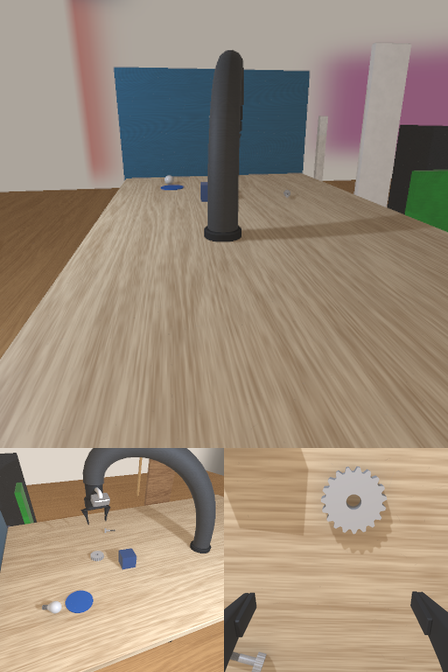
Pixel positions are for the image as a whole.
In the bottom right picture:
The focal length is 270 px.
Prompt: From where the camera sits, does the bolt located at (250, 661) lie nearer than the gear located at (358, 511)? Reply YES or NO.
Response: NO.

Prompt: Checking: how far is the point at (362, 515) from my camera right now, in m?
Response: 0.249

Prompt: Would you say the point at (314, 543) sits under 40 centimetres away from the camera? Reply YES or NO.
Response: YES.

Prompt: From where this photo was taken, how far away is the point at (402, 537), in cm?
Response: 27.2

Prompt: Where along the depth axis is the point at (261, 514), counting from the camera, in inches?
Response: 10.5

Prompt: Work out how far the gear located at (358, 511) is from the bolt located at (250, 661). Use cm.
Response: 21.4

